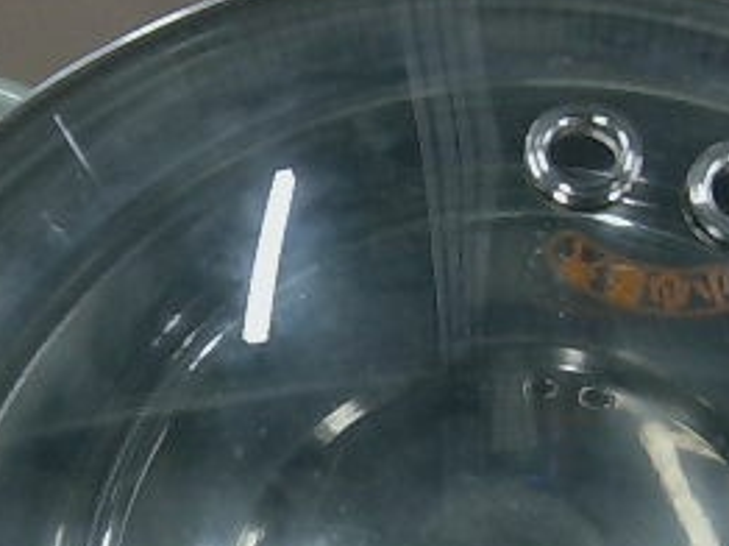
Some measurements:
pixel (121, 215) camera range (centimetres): 21.4
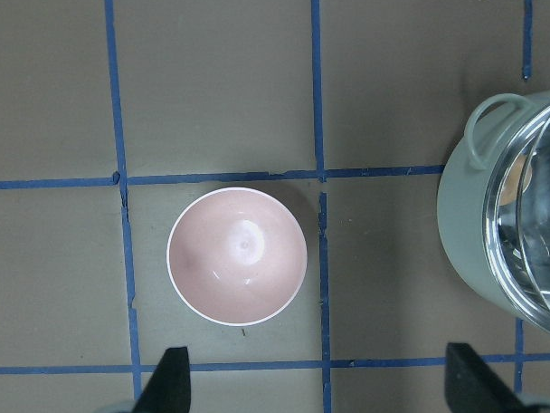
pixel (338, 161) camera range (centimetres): 49.9
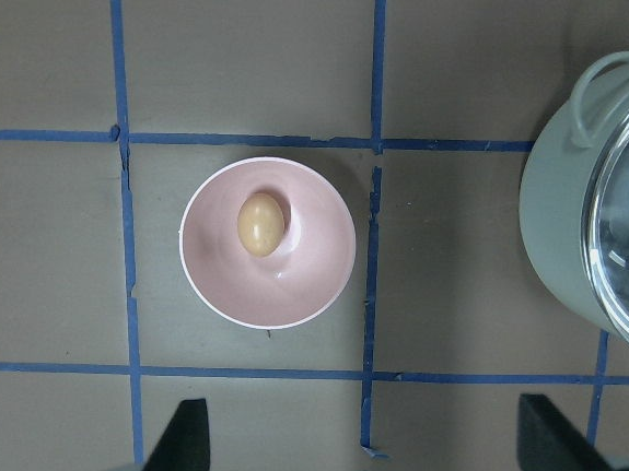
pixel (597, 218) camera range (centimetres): 35.4
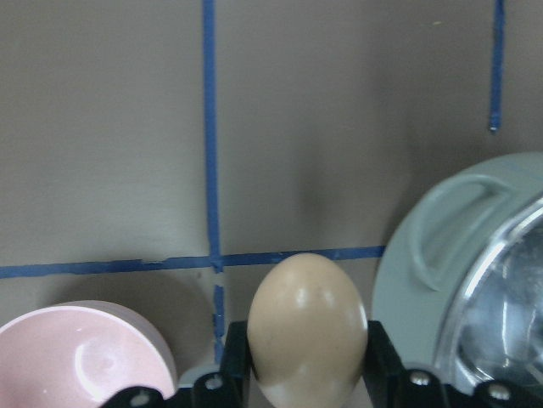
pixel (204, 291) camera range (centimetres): 34.1
